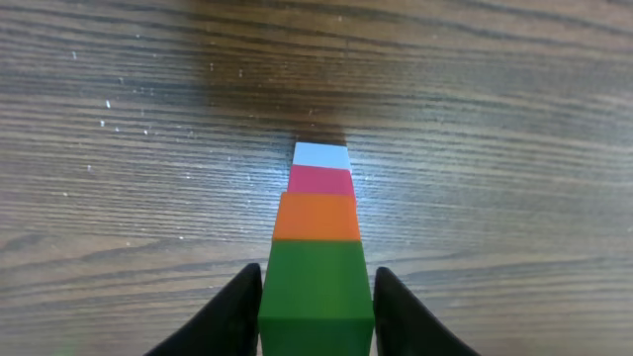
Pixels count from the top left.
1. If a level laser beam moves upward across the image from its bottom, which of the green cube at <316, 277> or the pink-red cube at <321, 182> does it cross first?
The green cube.
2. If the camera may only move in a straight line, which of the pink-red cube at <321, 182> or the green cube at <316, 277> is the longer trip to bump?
The pink-red cube.
